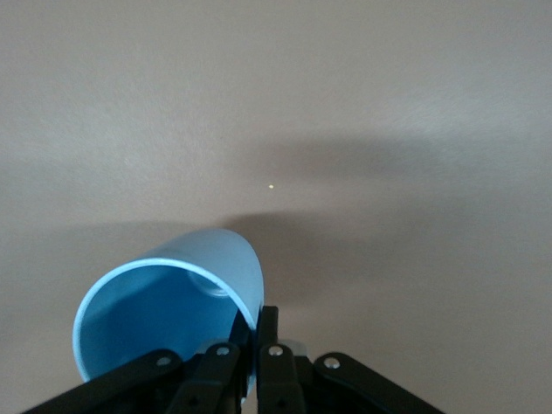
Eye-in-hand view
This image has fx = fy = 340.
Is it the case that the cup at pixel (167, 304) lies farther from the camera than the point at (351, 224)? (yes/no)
no
